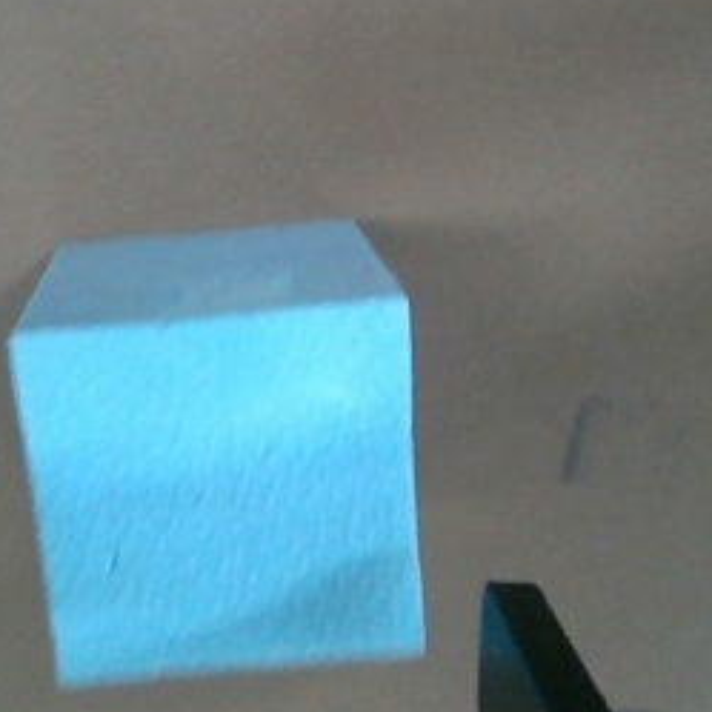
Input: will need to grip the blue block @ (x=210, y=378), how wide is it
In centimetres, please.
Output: 5.7
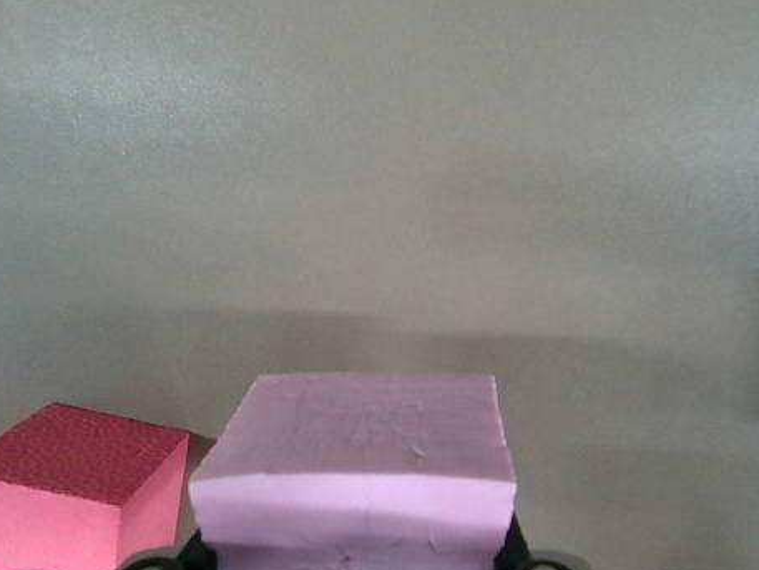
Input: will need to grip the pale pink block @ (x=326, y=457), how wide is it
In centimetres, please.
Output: 6.1
